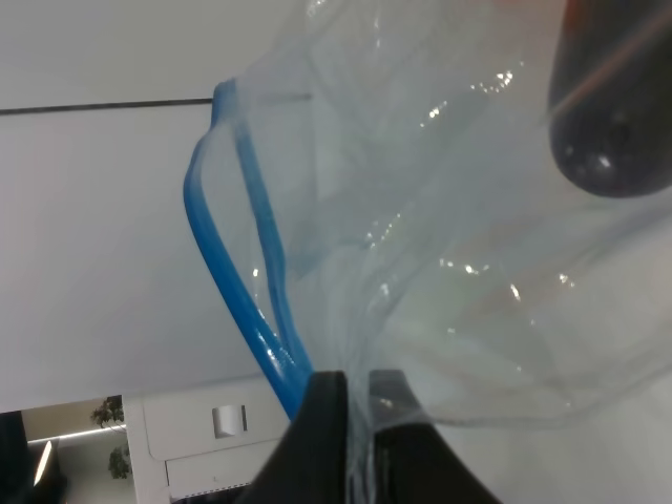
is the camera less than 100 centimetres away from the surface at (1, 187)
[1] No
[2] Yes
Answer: [2]
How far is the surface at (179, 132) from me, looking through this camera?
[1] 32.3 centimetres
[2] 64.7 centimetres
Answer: [2]
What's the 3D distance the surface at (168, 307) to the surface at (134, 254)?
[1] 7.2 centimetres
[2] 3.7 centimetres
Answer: [1]
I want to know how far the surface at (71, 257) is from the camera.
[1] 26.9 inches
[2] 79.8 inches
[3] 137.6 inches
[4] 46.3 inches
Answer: [1]
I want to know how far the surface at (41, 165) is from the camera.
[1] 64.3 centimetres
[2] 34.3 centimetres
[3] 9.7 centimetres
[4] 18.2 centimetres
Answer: [1]
